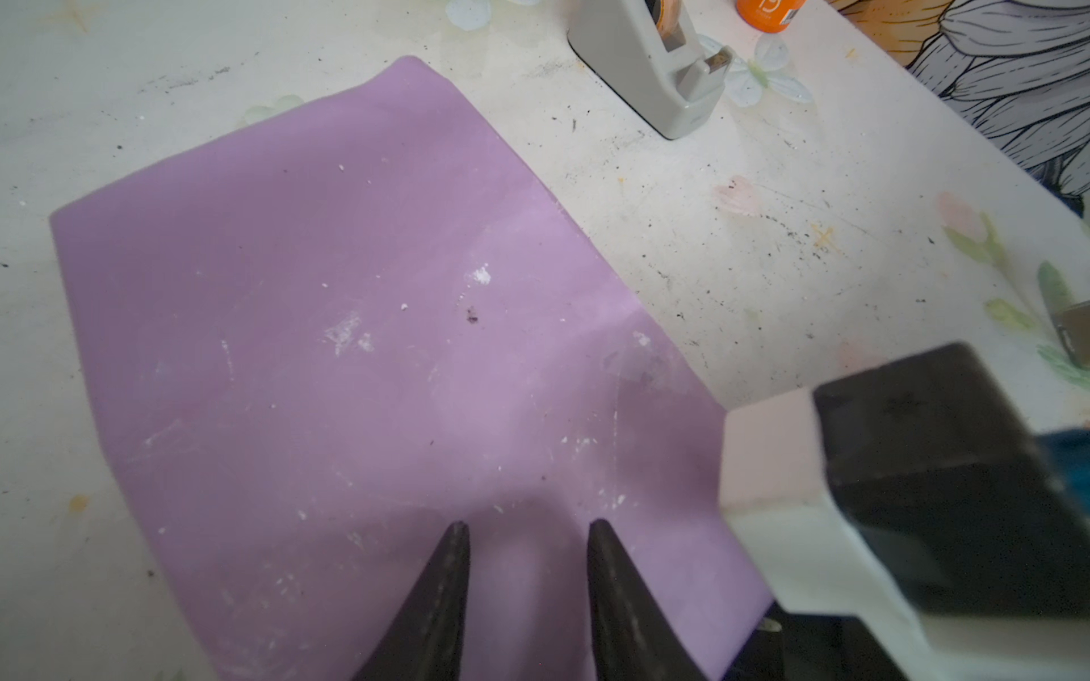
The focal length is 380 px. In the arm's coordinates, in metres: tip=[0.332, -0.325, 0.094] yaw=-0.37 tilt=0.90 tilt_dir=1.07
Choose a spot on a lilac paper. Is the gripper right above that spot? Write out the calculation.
Lilac paper: at (372, 356)
Spot straight below the gripper: (527, 548)
Error right in the image ≈ -0.043 m
Error up in the image ≈ 0.045 m
Image right, in the arm's axes = (cos(yaw), sin(yaw)) = (cos(-0.37), sin(-0.37)) = (0.932, -0.362)
Image up, in the arm's axes = (-sin(yaw), cos(yaw)) = (0.362, 0.932)
Move = error right × image right + error up × image up = -0.043 × (0.932, -0.362) + 0.045 × (0.362, 0.932) = (-0.024, 0.058) m
Target = tip + move = (0.332, -0.325) + (-0.024, 0.058) = (0.308, -0.267) m
Distance to move = √((-0.024)² + 0.058²) = 0.063 m
Lined up (within 0.02 m)? 0.063 ≥ 0.02, so no
